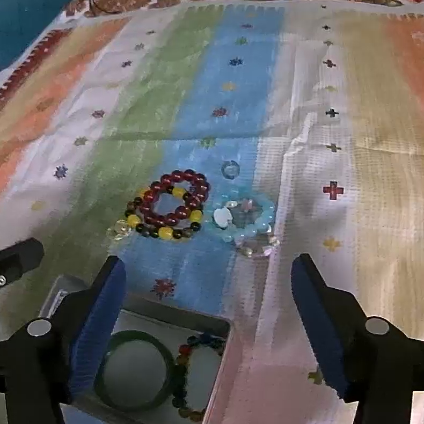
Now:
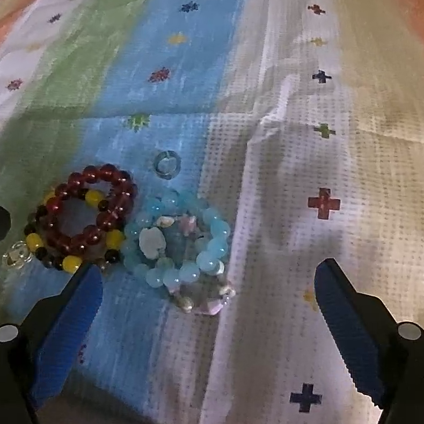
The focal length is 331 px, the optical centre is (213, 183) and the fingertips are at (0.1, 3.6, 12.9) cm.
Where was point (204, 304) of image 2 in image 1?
[260, 250]
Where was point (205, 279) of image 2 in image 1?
[259, 237]
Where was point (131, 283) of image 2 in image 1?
[209, 242]
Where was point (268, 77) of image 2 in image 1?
[295, 114]
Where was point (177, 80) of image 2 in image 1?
[233, 116]
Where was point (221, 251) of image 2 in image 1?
[270, 218]
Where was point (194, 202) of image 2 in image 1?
[250, 192]
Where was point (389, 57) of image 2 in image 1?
[382, 97]
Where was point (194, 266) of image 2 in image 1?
[252, 228]
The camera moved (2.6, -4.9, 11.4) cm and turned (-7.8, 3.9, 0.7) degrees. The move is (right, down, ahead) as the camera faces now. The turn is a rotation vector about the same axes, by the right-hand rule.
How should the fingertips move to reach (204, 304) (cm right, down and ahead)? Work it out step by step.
In image 1: (260, 250)
Lens distortion: small
Without the rotation = (260, 250) rotated by (7.8, -3.9, -0.7) degrees = (237, 203)
Disparity in y = 203 - 304 = -101 px
Pixels from centre = 203 - 183 = 20 px
Depth = (focal length * move down - pixels from centre * move ahead) / disparity = (331 * (-4.9) - 20 * 11.4) / (-101) = (-1621.9 - 228) / (-101) = -1849.9 / (-101) = 18.3 cm
Right of the camera: about -0.6 cm
Down from the camera: about 7.0 cm
Offset = (right, down, depth) - fingertips = (-0.6, 7.0, 18.3) - (0.1, 3.6, 12.9) = (-0.7, 3.4, 5.4) cm
Between the fingers? no
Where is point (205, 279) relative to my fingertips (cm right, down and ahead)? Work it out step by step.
In image 1: (259, 237)
Lens distortion: small
Without the rotation = (259, 237) rotated by (7.8, -3.9, -0.7) degrees = (236, 191)
Disparity in y = 191 - 279 = -88 px
Pixels from centre = 191 - 183 = 8 px
Depth = (focal length * move down - pixels from centre * move ahead) / disparity = (331 * (-4.9) - 8 * 11.4) / (-88) = (-1621.9 - 91.2) / (-88) = -1713.1 / (-88) = 19.5 cm
Right of the camera: about -0.5 cm
Down from the camera: about 5.8 cm
Offset = (right, down, depth) - fingertips = (-0.5, 5.8, 19.5) - (0.1, 3.6, 12.9) = (-0.6, 2.2, 6.6) cm
Between the fingers? no
